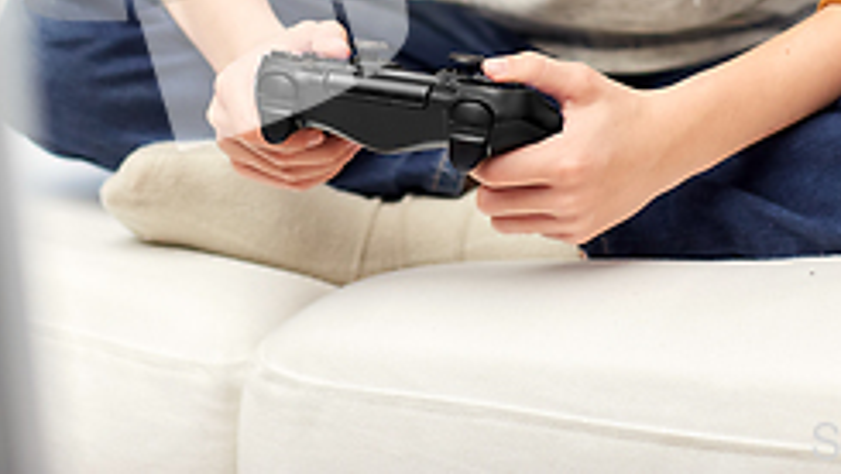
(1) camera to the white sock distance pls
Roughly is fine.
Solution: That's 4 ft.
